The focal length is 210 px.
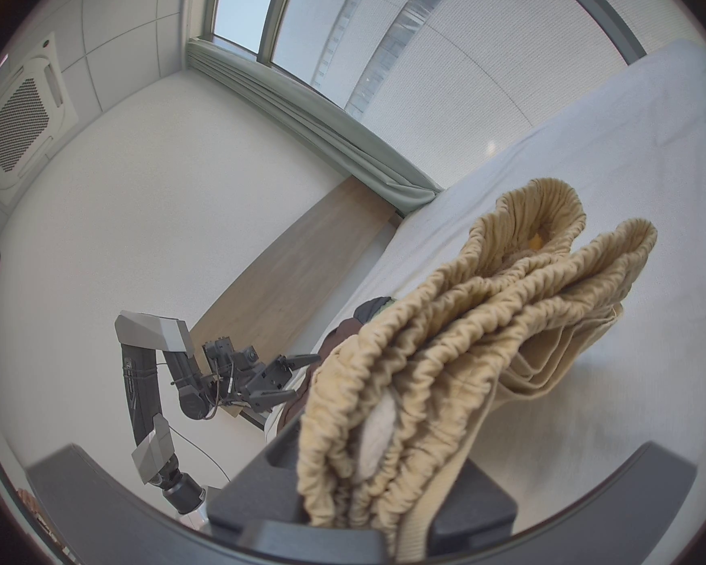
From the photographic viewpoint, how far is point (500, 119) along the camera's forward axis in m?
0.73

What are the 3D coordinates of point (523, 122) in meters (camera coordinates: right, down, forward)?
(0.828, -0.782, 0.675)

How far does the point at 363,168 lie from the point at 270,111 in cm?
78.6

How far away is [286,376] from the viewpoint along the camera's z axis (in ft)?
1.14

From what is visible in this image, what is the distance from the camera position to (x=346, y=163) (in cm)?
119.3

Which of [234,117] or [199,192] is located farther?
[234,117]

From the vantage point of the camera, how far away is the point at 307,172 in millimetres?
1255

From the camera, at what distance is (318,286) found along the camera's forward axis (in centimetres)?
105.1

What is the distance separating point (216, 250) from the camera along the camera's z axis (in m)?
0.93

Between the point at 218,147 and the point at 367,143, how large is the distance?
946 millimetres

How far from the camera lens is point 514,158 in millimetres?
558

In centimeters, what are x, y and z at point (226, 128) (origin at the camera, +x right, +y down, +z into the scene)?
(-87.1, -105.1, 110.6)

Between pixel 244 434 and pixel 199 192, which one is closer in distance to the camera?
pixel 244 434

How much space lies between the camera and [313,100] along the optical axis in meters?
1.00

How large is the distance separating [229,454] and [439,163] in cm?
184.9

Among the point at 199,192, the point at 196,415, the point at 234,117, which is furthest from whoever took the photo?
the point at 234,117

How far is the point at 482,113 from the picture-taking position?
2.484 ft

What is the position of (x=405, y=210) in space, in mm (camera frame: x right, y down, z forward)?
(334, -462, 1276)

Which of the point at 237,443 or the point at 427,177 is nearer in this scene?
the point at 237,443

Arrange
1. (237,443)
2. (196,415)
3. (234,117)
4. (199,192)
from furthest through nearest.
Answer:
1. (234,117)
2. (199,192)
3. (237,443)
4. (196,415)

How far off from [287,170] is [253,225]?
1.494ft

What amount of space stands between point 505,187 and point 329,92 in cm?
122.8

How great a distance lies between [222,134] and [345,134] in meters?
0.83
